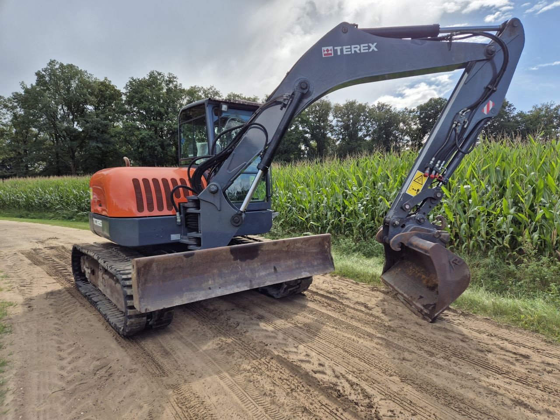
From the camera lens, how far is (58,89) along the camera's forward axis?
3809 cm

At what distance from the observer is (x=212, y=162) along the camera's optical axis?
3746 mm

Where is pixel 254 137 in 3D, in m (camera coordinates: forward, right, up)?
(3.61, -0.28, 0.80)

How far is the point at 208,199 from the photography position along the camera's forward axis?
3.57 meters

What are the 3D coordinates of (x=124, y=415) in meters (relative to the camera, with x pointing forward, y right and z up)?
(2.19, -1.04, -1.38)

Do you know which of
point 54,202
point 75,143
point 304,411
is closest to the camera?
point 304,411

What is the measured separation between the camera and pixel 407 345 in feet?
9.74

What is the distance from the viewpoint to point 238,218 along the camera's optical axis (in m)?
3.68

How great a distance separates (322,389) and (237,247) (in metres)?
1.66

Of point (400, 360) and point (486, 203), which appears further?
point (486, 203)

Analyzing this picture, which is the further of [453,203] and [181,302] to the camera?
[453,203]

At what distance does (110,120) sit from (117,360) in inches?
1633

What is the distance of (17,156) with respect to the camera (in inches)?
1556

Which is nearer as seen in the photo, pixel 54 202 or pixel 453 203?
pixel 453 203

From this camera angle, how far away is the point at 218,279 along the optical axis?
3.41 meters

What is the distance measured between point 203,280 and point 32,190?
63.8 ft

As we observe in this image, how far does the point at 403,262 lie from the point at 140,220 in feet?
10.0

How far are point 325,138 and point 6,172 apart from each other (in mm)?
38651

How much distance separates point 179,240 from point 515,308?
3900 mm

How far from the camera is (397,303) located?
13.0ft

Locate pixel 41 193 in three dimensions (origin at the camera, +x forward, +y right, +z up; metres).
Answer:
(17.16, -12.56, 0.86)

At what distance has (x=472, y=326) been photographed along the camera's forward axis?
3.34 meters

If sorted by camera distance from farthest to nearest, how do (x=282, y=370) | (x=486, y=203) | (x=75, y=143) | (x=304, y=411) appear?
(x=75, y=143) > (x=486, y=203) > (x=282, y=370) > (x=304, y=411)
